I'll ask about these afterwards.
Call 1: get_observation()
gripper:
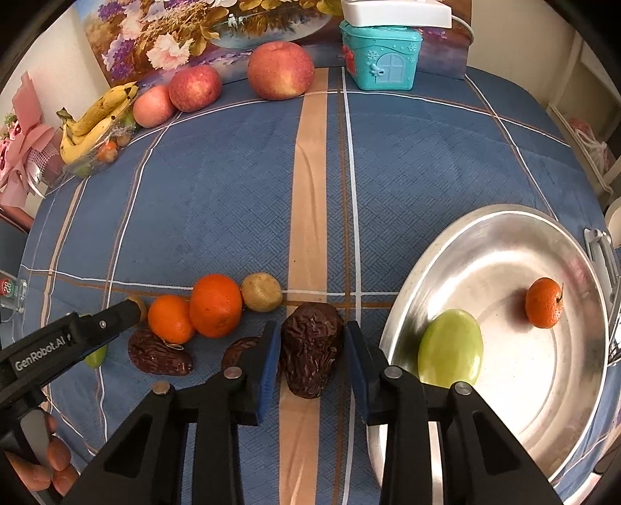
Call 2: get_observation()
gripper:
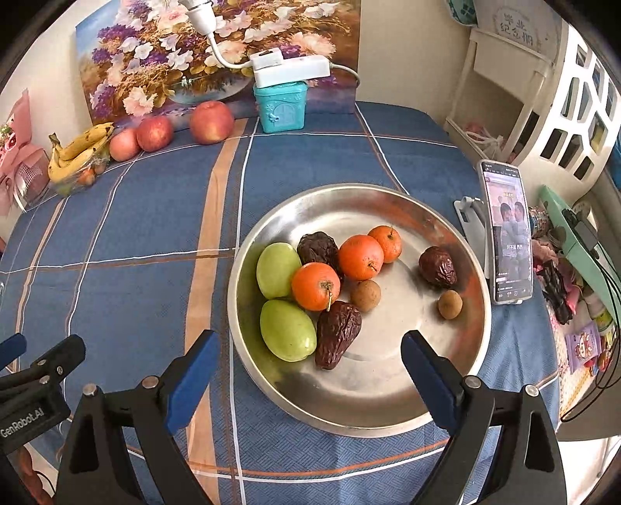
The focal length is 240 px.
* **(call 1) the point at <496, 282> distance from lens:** 12.9cm.
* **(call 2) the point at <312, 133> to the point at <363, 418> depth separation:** 19.7cm.
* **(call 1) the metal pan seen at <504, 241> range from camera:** 12.5cm.
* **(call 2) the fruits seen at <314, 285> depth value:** 16.4cm.
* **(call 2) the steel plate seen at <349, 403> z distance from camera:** 15.6cm.
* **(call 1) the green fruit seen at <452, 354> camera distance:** 9.5cm.
